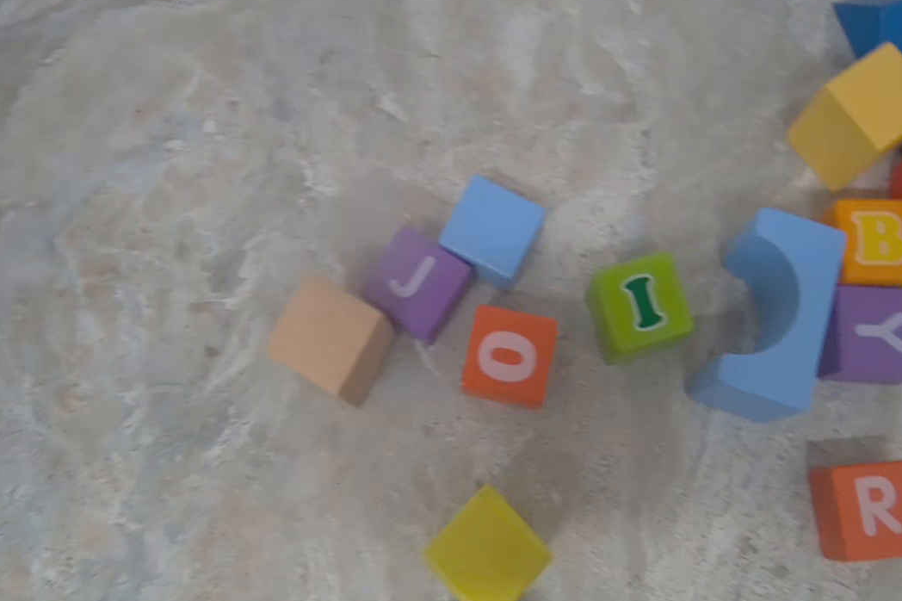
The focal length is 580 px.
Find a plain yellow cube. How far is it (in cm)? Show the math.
Position in the image: (489, 555)
Endpoints: (451, 521), (523, 593)
Apparent size = sqrt((523 - 451)**2 + (593 - 521)**2) = 102 px
True size ~ 3.0 cm
Depth = focal length * true size / apparent size = 580 * 3.0 / 102 = 17.1 cm
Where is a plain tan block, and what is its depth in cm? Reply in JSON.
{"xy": [334, 336], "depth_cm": 19.2}
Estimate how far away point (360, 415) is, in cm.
21.7
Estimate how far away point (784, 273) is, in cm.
19.9
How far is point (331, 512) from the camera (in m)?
0.210
